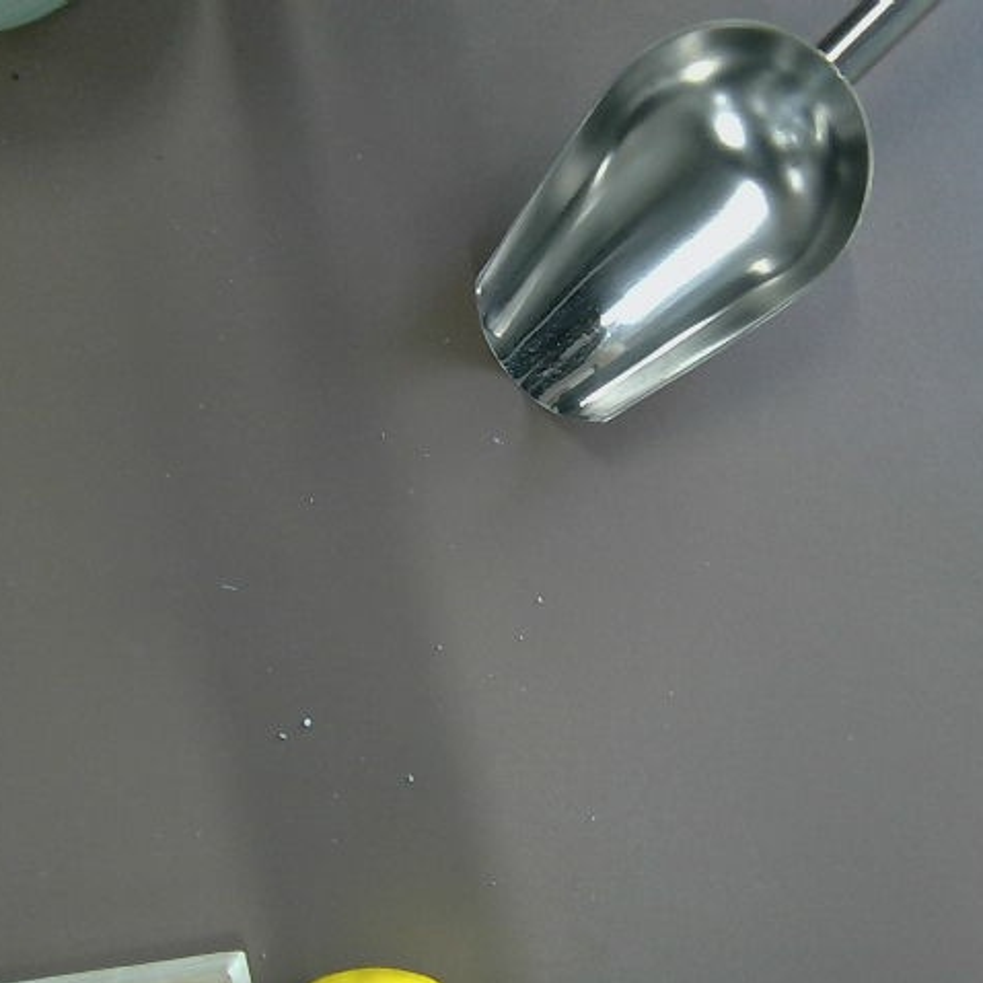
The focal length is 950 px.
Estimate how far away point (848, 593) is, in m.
0.356
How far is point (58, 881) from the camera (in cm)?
37.5
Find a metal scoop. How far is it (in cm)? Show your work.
Pixel: (675, 227)
Edges: (614, 80), (812, 278)
Apparent size = √((812 - 614)² + (278 - 80)²) = 280 px
True size ≈ 9.4 cm
Depth = focal length · true size / apparent size = 950 · 9.4 / 280 = 31.9 cm
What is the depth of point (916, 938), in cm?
35.8
